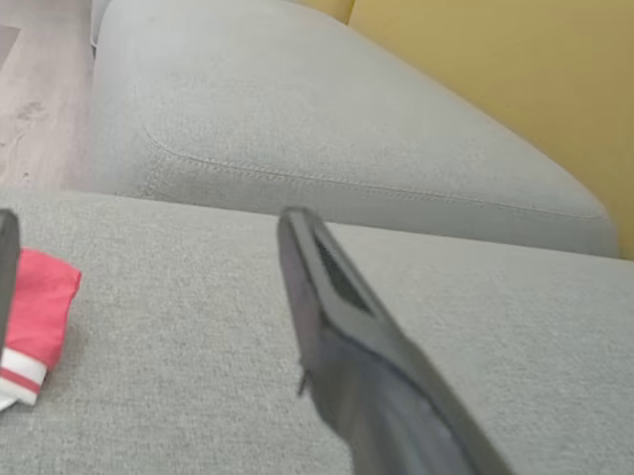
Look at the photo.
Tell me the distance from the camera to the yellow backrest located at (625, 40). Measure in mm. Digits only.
914
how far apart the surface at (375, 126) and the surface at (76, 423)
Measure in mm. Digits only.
596
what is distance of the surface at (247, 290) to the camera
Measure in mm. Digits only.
353
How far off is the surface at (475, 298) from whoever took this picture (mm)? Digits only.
421
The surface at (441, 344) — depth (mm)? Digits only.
357
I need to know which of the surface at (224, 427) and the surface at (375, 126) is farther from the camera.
surface at (375, 126)
